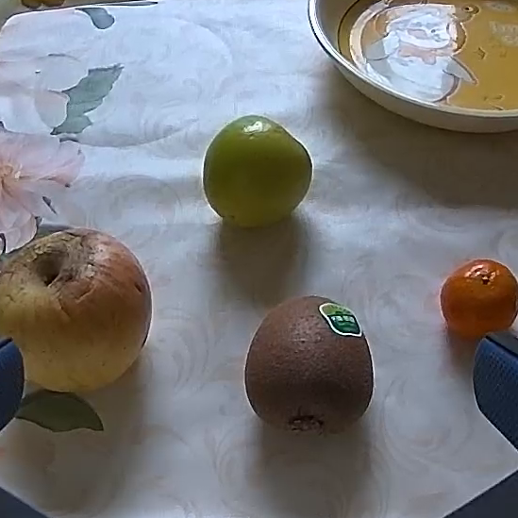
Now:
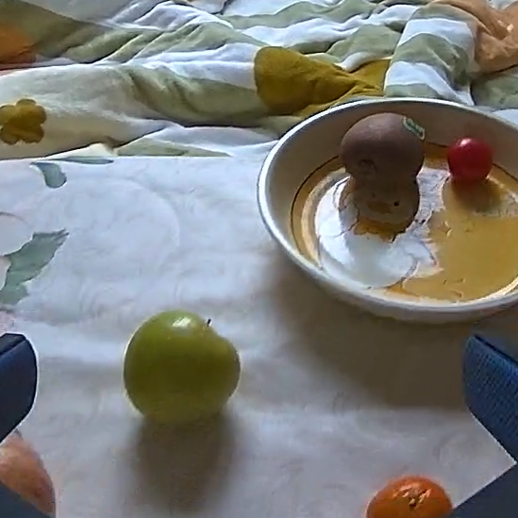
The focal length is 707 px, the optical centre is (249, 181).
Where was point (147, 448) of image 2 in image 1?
[226, 251]
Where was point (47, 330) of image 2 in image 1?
[114, 153]
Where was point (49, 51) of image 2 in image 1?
out of view
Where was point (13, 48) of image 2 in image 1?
out of view
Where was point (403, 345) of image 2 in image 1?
[453, 153]
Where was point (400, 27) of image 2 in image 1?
out of view
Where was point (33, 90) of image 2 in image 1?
out of view
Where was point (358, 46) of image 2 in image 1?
out of view
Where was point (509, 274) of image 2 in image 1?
out of view
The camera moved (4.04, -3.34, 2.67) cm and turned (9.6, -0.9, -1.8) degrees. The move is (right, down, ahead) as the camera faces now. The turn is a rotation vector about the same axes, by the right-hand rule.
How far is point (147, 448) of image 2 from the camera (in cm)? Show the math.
Same point in image 1: (226, 251)
Lens distortion: too large to triangulate
Estimated depth ≈ 31.5 cm
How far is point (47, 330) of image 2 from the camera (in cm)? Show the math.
Same point in image 1: (114, 153)
Lens distortion: too large to triangulate
Estimated depth ≈ 37.4 cm
